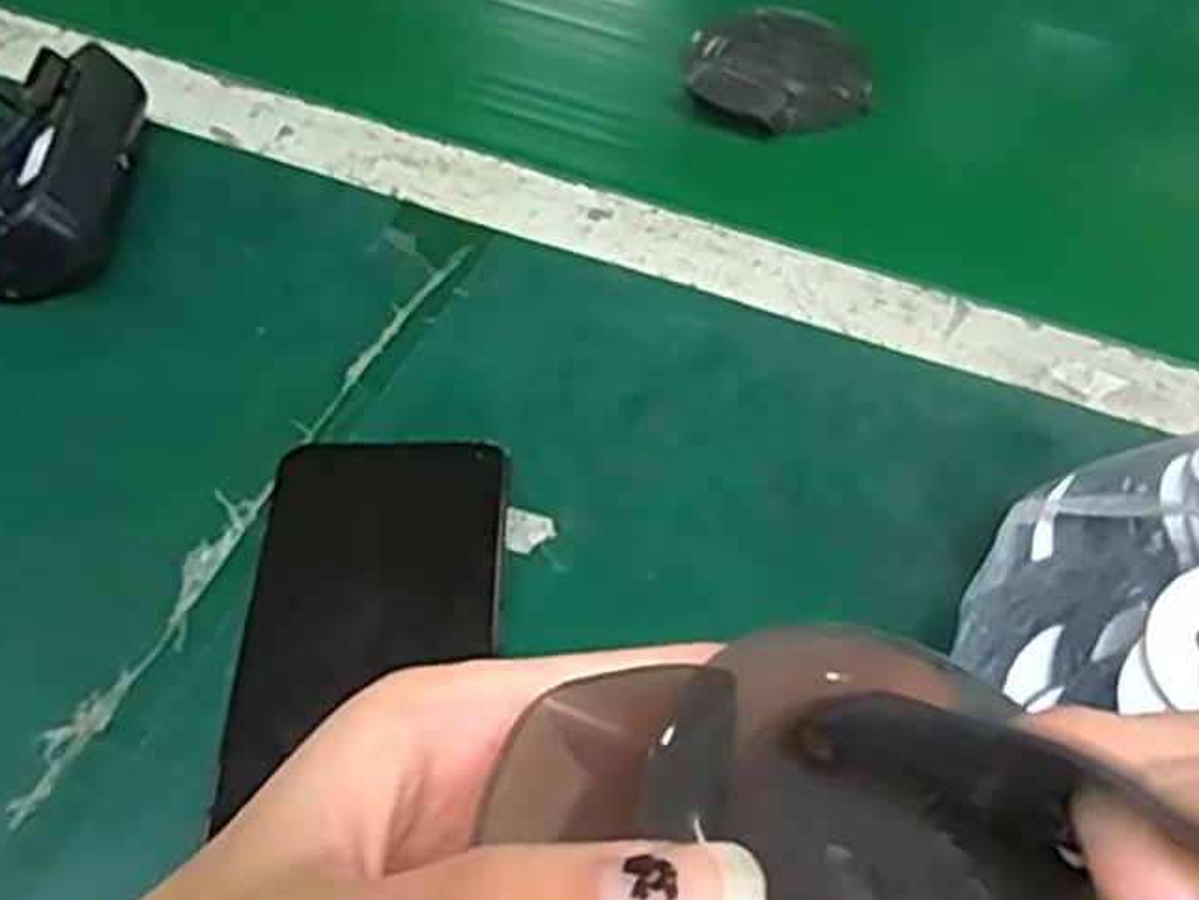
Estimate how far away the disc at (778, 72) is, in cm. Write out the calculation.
Endpoints: (681, 71), (874, 72)
Physical span ≈ 9.0 cm
Span in the image = √((874 − 681)² + (72 − 71)²) = 193 px
Focal length ≈ 1130 px
Depth = focal length × physical span ÷ span in the image = 1130 × 9.0 ÷ 193 = 52.7 cm
